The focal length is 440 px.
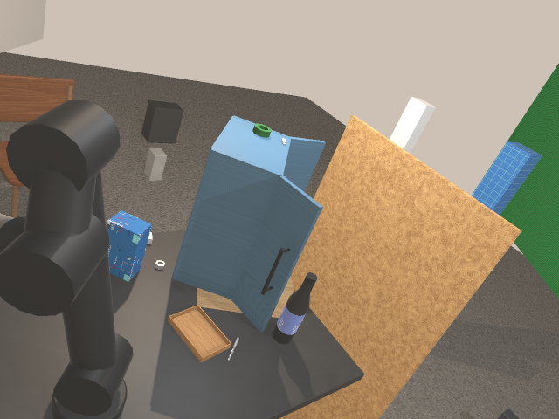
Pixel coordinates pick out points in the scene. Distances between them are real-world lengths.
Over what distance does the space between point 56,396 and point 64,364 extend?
156 mm

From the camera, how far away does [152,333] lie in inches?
43.68

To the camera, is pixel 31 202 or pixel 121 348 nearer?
pixel 31 202

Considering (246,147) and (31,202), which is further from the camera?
(246,147)

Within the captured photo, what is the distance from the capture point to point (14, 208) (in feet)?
7.478

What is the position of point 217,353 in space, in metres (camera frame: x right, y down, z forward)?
(-0.159, 0.366, 1.119)

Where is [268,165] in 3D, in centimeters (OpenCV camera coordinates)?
(-2.8, -11.4, 113.2)

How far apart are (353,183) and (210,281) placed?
70.1cm

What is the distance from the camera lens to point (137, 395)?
95.7 centimetres

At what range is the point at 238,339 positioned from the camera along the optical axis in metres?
1.185

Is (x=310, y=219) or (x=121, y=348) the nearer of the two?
(x=121, y=348)

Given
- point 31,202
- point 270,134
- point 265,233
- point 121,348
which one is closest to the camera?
point 31,202

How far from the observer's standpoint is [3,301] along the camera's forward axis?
103.5cm

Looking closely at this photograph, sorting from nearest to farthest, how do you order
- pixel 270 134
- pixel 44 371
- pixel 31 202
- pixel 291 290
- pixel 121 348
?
pixel 31 202, pixel 121 348, pixel 44 371, pixel 270 134, pixel 291 290

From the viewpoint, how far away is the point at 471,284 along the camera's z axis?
1.351 m

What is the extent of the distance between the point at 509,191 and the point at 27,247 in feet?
8.360

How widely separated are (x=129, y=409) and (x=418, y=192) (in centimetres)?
106.8

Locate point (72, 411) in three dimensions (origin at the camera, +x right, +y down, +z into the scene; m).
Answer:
(-0.391, 0.383, 0.831)

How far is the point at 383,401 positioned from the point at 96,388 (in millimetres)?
1171

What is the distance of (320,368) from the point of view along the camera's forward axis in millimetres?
1205

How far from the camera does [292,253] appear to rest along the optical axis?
1.113 metres

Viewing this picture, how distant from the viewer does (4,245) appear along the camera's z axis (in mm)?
584

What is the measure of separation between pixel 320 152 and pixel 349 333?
0.754 m
